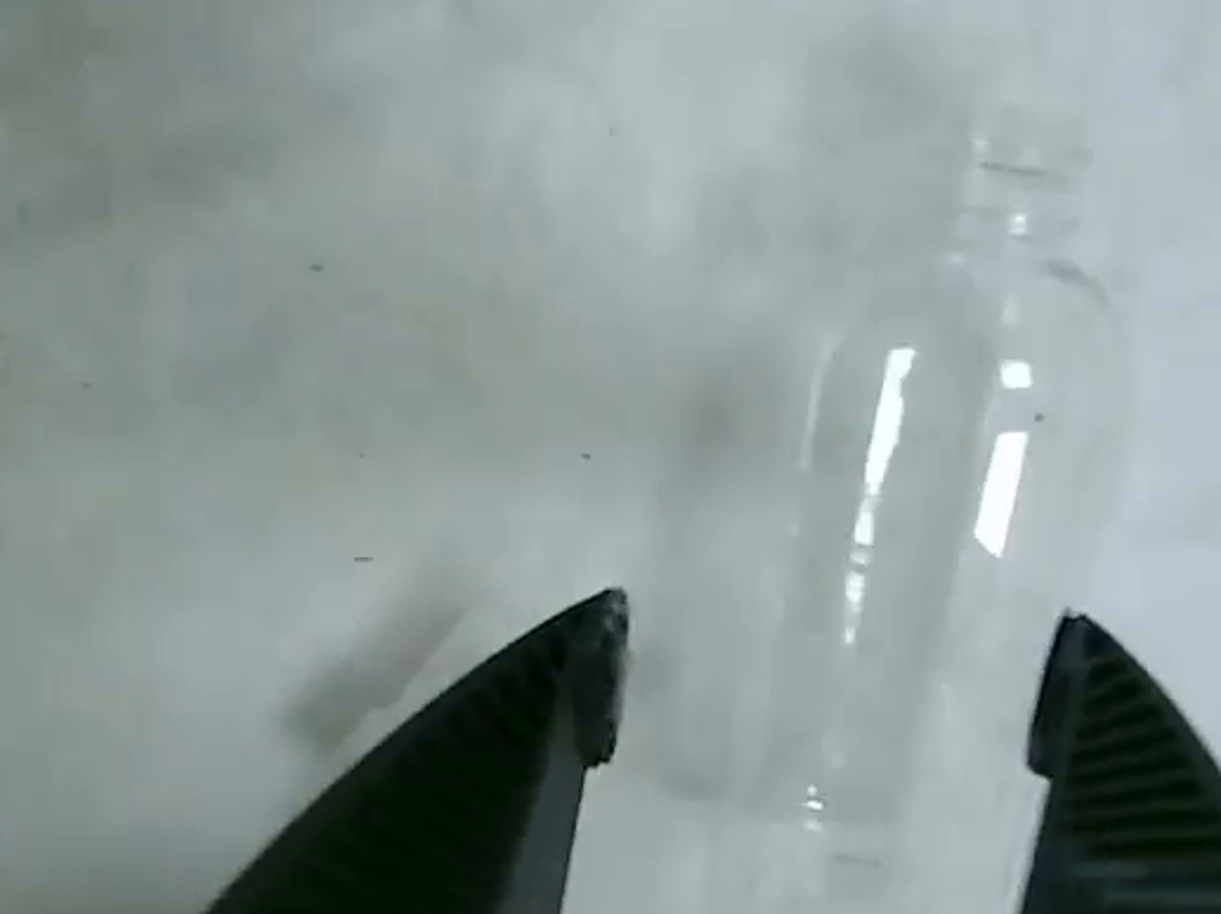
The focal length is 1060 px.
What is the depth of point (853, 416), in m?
0.164
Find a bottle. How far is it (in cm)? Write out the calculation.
Location: (964, 423)
Edges: (790, 531), (1069, 592)
Size in pixels = √((1069 − 790)² + (592 − 531)²) = 286 px
True size ≈ 4.6 cm
Depth = focal length × true size / size in pixels = 1060 × 4.6 / 286 = 17.0 cm
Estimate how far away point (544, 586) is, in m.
0.170
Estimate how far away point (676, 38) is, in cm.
15.2
